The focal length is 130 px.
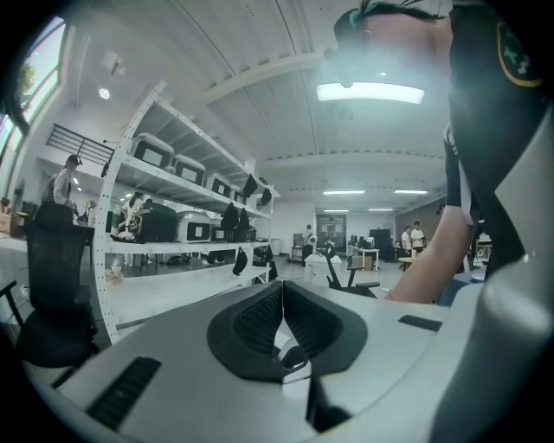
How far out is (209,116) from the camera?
139.6 cm

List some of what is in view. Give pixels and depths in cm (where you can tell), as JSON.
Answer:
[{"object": "white metal shelving rack", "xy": [164, 187], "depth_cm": 76.9}, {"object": "bright rectangular light panel", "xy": [370, 91]}]

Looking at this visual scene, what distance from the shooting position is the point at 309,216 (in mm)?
5177

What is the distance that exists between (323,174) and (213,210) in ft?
9.683

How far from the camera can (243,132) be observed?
2052 mm

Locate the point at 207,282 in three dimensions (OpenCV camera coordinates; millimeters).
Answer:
(-721, 623, 1137)

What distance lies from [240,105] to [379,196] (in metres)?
5.587

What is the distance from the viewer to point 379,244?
514.2 cm

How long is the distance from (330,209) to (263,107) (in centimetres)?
444.9

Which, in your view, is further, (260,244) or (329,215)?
(329,215)

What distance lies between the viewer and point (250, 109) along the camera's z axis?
155.7 cm

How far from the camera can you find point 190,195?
3.315 feet

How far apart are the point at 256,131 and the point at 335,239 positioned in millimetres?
4957

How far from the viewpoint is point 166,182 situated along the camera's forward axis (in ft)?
2.200

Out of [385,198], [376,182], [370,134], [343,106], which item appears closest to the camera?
[343,106]

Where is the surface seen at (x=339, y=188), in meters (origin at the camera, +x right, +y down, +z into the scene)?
(2.083, -1.116, 4.231)

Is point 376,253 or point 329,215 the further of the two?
point 329,215

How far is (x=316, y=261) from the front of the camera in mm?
2044
